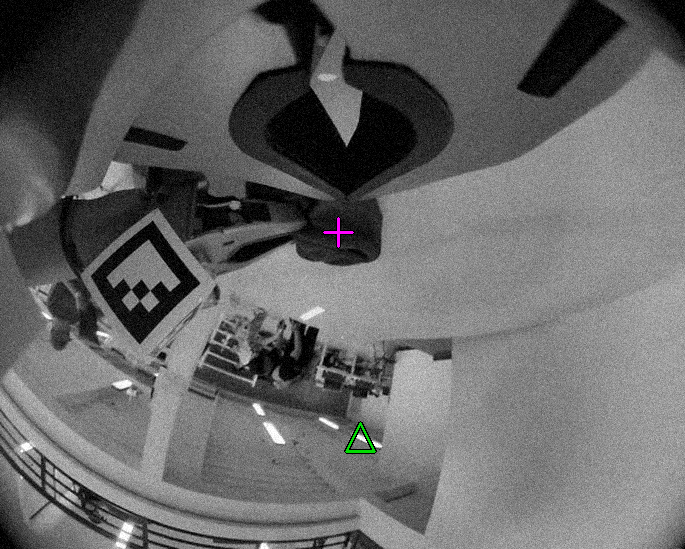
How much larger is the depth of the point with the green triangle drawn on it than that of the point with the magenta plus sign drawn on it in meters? 3.408
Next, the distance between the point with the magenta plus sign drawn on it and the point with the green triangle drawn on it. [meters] 5.363
